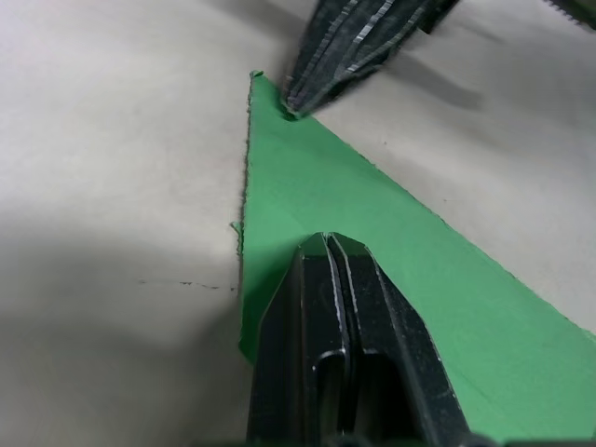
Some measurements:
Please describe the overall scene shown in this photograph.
A piece of green material with straight, slightly frayed edges lies on a pale, greyish-white surface. Dark gripper jaws extend into view from the bottom, and another dark, ridged object touches the material near its upper corner. The pale surface bears a thin dark line on the left and several soft shadows.
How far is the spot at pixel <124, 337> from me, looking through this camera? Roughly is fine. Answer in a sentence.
The spot at pixel <124, 337> sits about 81 mm away.
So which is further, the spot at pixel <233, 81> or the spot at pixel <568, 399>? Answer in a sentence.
The farther one is the spot at pixel <233, 81>.
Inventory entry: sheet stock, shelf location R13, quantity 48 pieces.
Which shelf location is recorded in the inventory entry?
Shelf location R13
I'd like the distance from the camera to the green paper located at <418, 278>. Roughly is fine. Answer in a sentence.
It's roughly 103 mm from the lens.
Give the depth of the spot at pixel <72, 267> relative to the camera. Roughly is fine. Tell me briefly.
Estimated at 84 mm.
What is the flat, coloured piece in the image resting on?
It is resting on a pale, greyish-white surface.
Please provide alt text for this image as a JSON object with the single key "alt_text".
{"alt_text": "Dark gripper jaws above a flat green piece of material on a pale surface, with another dark, ridged object near its upper corner."}
